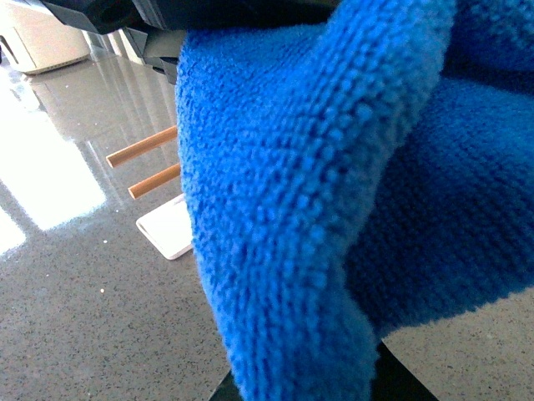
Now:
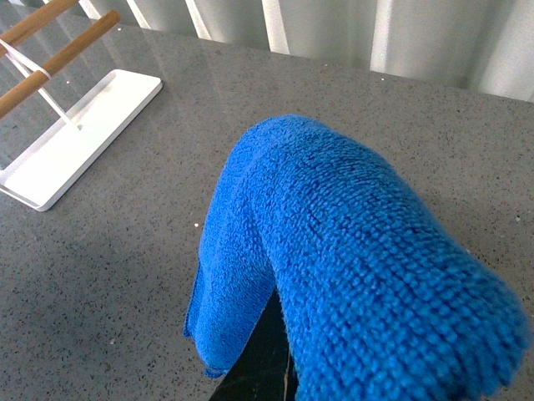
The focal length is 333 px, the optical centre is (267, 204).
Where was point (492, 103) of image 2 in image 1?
out of view
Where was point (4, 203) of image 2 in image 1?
[139, 241]
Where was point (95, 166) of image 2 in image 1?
hidden
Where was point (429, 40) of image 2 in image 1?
out of view
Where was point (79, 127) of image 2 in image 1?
hidden
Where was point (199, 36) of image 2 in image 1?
hidden
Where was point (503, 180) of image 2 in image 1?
out of view
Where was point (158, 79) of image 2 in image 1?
hidden
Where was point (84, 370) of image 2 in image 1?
out of view
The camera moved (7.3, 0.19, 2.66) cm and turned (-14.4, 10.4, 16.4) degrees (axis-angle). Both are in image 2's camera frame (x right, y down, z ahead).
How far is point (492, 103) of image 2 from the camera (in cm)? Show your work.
Match in image 1: out of view, so can't triangulate
Estimated depth ≈ 36.3 cm
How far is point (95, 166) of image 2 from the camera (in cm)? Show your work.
Match in image 1: hidden, so can't triangulate
Estimated depth ≈ 42.9 cm
